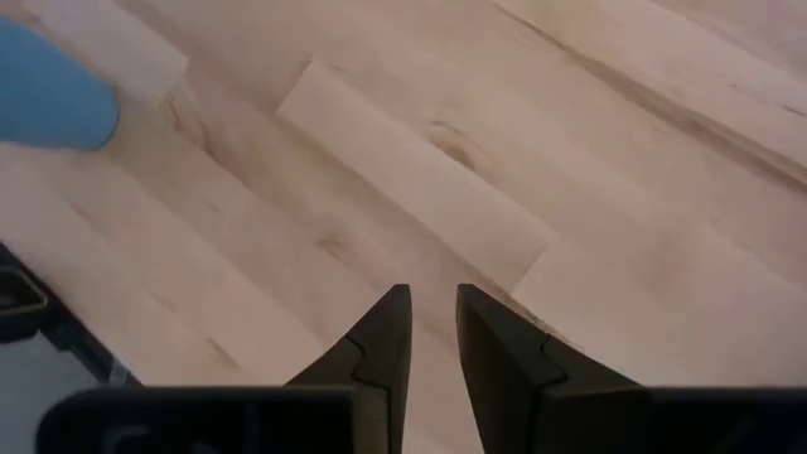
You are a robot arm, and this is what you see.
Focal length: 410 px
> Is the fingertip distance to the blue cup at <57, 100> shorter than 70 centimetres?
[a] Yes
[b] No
[a]
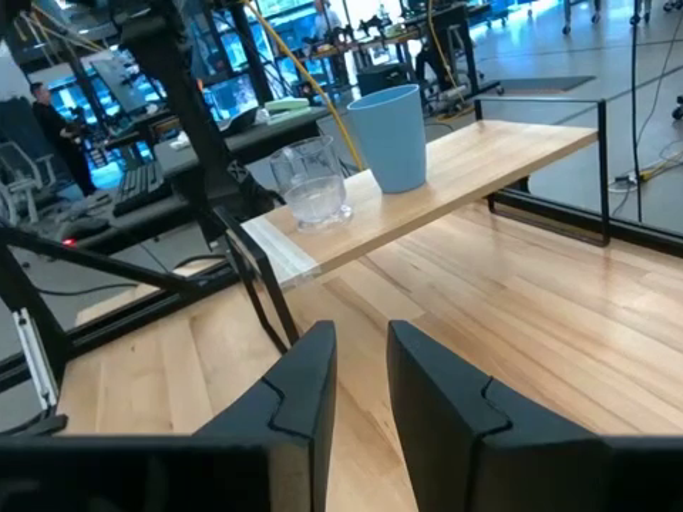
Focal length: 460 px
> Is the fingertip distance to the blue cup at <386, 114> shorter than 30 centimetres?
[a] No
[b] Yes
[a]
